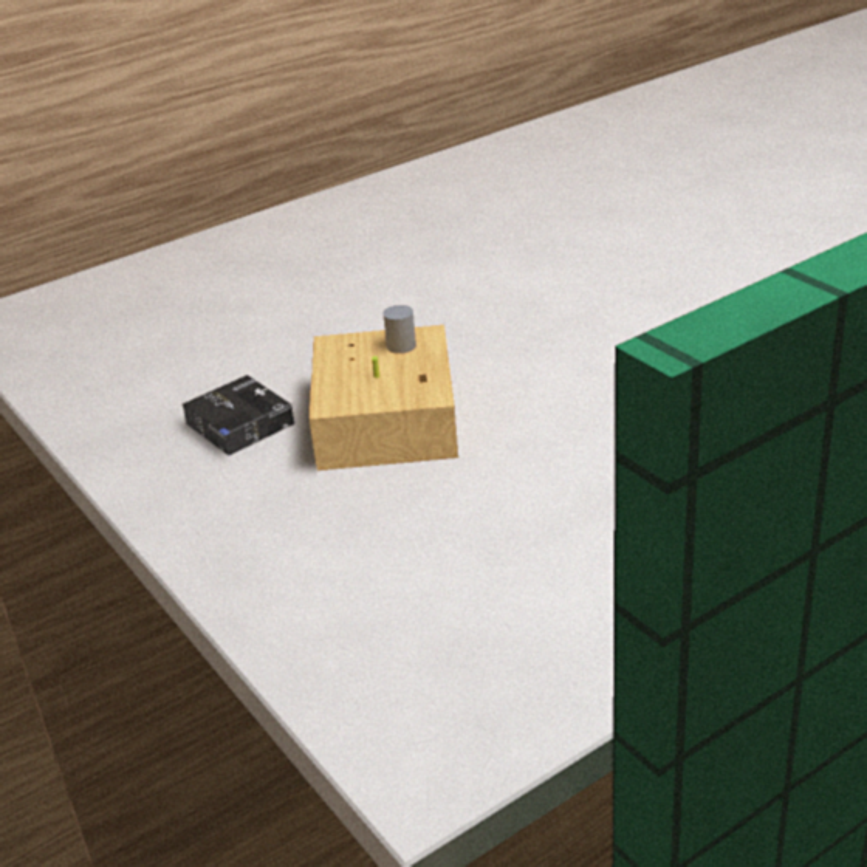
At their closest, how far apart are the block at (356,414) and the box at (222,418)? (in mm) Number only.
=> 18
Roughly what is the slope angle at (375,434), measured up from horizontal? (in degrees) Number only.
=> 90
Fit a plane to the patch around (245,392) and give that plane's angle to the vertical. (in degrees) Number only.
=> 90
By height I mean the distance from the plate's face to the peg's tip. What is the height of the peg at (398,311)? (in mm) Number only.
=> 30
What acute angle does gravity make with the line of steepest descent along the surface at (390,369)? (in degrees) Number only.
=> 90
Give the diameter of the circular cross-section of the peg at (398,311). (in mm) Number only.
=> 23
